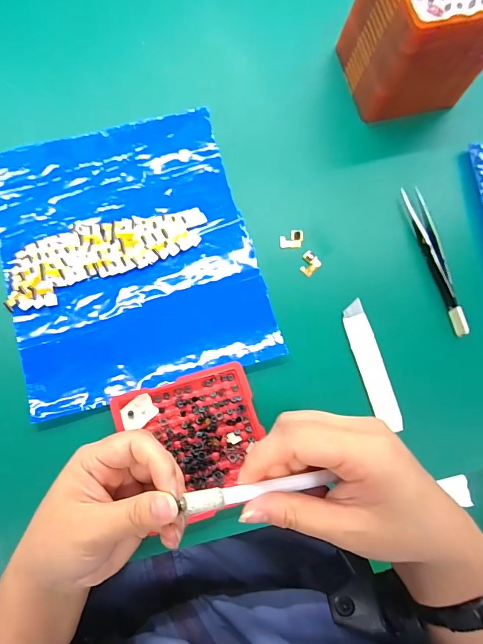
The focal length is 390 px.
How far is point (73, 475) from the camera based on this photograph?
0.628ft

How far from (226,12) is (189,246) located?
245mm

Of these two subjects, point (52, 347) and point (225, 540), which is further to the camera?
point (225, 540)

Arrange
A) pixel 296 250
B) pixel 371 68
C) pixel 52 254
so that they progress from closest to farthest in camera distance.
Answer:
pixel 52 254 → pixel 296 250 → pixel 371 68

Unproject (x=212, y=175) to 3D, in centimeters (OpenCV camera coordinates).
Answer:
(-2.8, -11.4, 35.0)

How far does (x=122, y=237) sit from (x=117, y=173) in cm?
6.1

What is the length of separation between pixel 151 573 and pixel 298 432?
0.713 ft

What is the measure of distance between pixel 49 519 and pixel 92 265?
0.633 ft

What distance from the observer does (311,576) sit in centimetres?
31.2

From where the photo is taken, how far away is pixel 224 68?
40.8cm

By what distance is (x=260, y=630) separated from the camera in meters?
0.219

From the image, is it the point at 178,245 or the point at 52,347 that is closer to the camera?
the point at 52,347

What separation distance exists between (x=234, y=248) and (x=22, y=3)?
326mm

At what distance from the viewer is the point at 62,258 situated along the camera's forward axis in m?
0.302

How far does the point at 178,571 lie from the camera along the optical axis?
0.290 meters

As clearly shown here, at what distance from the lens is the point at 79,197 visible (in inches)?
12.95

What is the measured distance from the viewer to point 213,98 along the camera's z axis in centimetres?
39.9

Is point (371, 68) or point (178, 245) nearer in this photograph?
point (178, 245)

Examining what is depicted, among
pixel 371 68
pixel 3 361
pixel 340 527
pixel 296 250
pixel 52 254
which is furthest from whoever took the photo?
pixel 371 68

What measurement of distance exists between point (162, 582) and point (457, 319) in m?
0.319

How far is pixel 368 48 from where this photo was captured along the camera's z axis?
374 mm

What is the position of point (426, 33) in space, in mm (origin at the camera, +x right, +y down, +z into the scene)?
(120, -188, 329)

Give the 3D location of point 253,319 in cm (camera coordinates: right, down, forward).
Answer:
(0.6, 0.3, 31.4)
